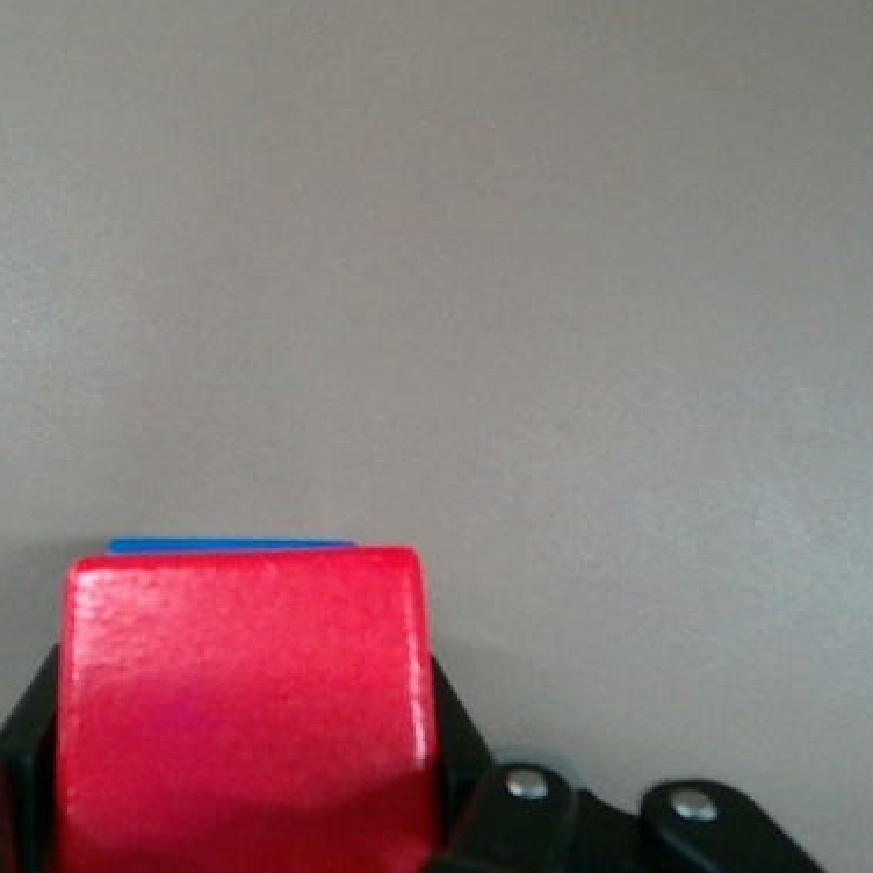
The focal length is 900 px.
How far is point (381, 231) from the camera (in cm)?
23.4
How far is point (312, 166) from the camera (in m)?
0.23
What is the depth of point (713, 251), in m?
0.25
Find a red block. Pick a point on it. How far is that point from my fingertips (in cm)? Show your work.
Where the fingertips would meet: at (255, 700), depth ≈ 16.4 cm
Red block: at (249, 746), depth ≈ 12.5 cm
Forward = object depth − fingertip depth = 12.5 − 16.4 = -3.9 cm
Right of the fingertips ≈ 0.2 cm
Down from the fingertips ≈ -0.7 cm
Distance = √(forward² + right² + down²) = √((-3.9)² + 0.2² + (-0.7)²) = 4.0 cm
